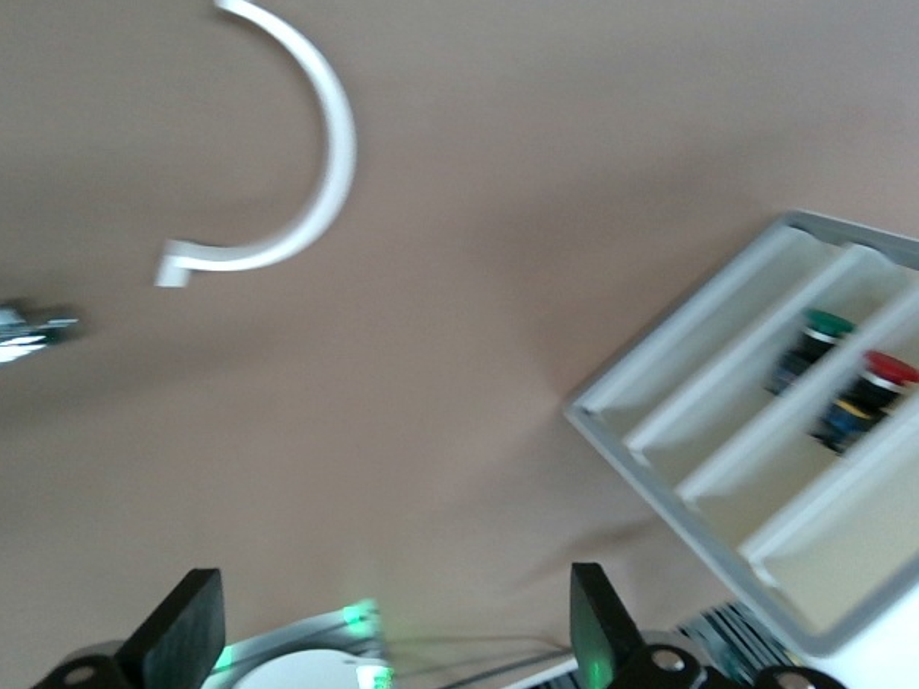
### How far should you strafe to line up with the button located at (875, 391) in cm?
right 32.9 cm

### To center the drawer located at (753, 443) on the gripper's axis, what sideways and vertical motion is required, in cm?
right 24.2 cm and down 2.5 cm

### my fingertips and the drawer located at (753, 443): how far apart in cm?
35.9 cm

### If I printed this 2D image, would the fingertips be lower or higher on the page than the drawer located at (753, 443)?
lower

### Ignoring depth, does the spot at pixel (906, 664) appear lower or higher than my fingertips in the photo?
lower

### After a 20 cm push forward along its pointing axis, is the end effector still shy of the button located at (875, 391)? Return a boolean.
true

